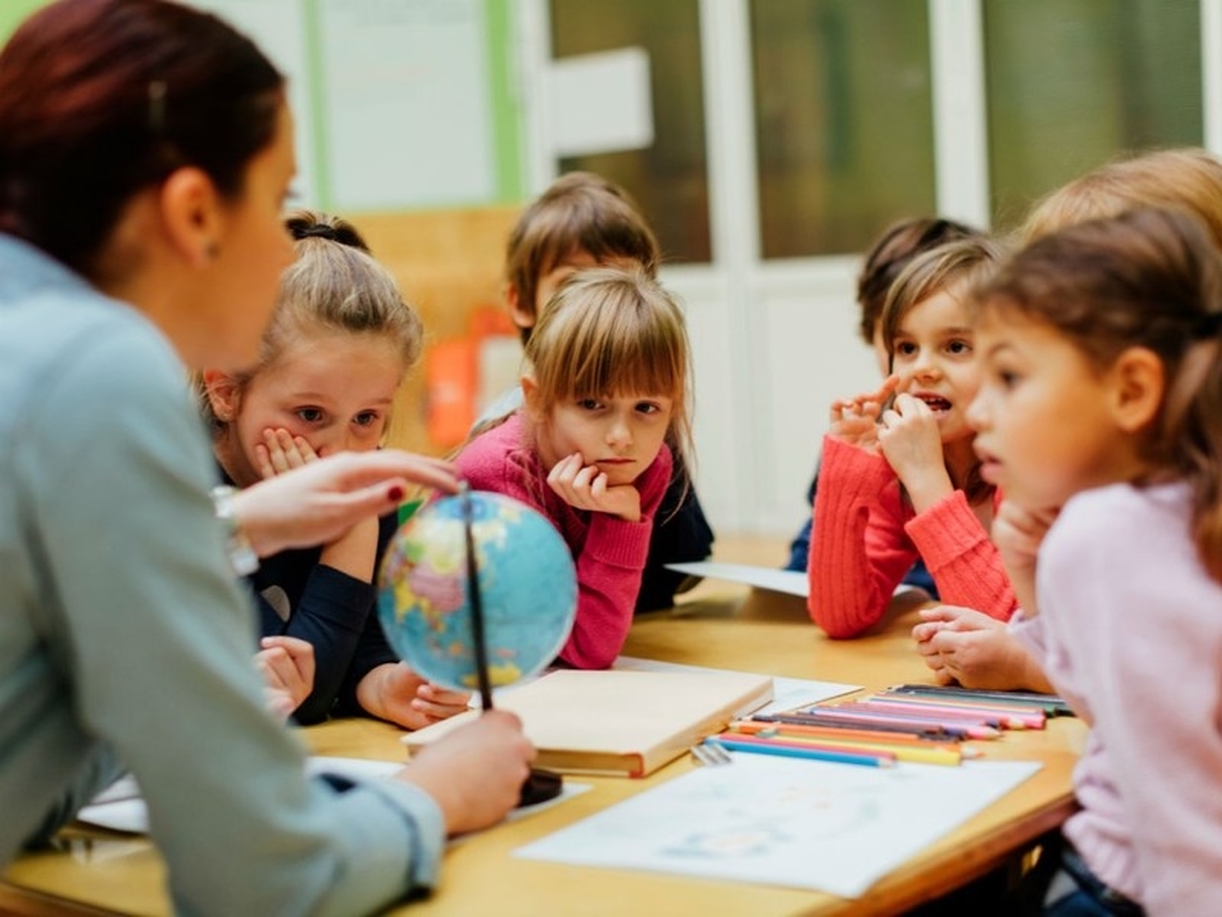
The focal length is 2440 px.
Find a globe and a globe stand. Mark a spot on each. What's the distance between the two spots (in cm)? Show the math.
Globe: pixel (504, 590), depth ≈ 168.0 cm
Globe stand: pixel (538, 777), depth ≈ 173.0 cm
Difference in the image plane ≈ 13.7 cm
Depth difference = 173.0 - 168.0 = 5.0 cm
Straight-line distance = √(difference in the image plane² + depth difference²) = √(13.7² + 5.0²) = 14.6 cm
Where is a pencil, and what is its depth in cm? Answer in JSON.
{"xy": [880, 748], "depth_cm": 176.7}
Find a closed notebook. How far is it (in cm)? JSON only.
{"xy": [620, 716], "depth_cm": 184.9}
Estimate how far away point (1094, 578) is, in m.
1.593
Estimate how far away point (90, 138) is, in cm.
149.9
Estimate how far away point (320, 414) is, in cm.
213.0
